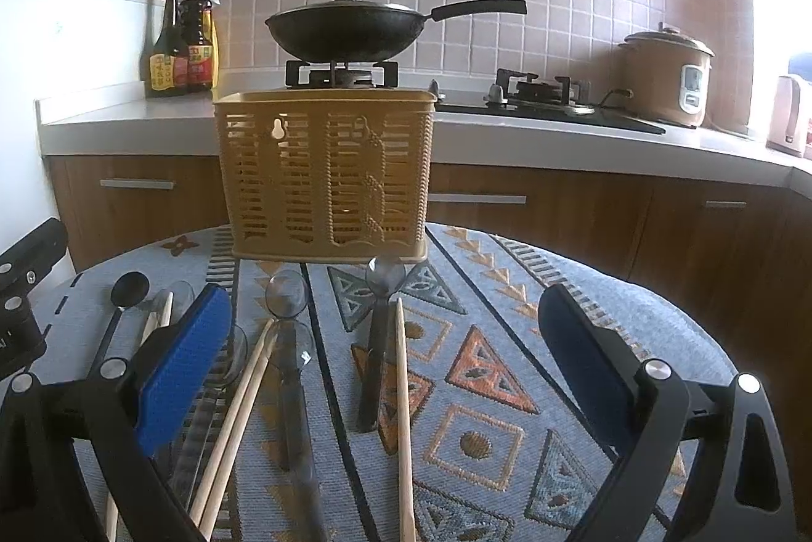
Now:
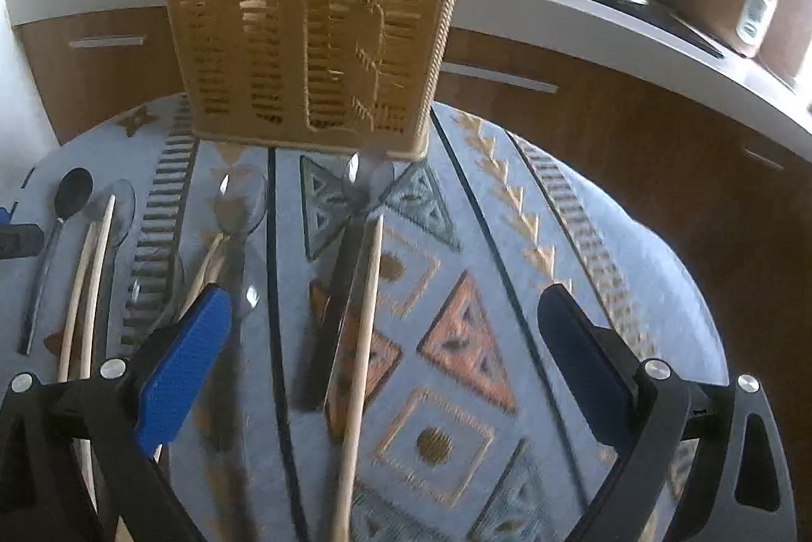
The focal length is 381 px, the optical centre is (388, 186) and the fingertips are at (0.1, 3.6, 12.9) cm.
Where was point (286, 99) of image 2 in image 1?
[314, 220]
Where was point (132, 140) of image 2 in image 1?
[178, 258]
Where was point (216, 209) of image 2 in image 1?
[265, 303]
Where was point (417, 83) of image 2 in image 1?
[413, 198]
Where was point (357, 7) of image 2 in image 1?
[365, 142]
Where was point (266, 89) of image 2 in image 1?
[298, 213]
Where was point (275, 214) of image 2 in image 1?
[315, 306]
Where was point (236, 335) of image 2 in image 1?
[295, 384]
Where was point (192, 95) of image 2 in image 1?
[234, 222]
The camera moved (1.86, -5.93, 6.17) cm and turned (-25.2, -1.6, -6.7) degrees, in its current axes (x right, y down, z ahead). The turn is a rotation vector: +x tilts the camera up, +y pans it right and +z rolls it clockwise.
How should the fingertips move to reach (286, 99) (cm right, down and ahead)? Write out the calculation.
Match in image 1: (314, 220)
Lens distortion: too large to triangulate
Depth by eye: about 24.0 cm
Right of the camera: about -6.7 cm
Down from the camera: about -5.8 cm
From the fingertips = (right, down, depth) - fingertips = (-6.7, -5.8, 24.0) - (0.1, 3.6, 12.9) = (-6.8, -9.4, 11.1) cm
Between the fingers? no
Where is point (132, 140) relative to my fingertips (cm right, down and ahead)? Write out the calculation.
Match in image 1: (178, 258)
Lens distortion: too large to triangulate
Depth by eye: about 25.9 cm
Right of the camera: about -20.9 cm
Down from the camera: about -3.8 cm
From the fingertips = (right, down, depth) - fingertips = (-20.9, -3.8, 25.9) - (0.1, 3.6, 12.9) = (-21.0, -7.4, 13.0) cm
Between the fingers? no
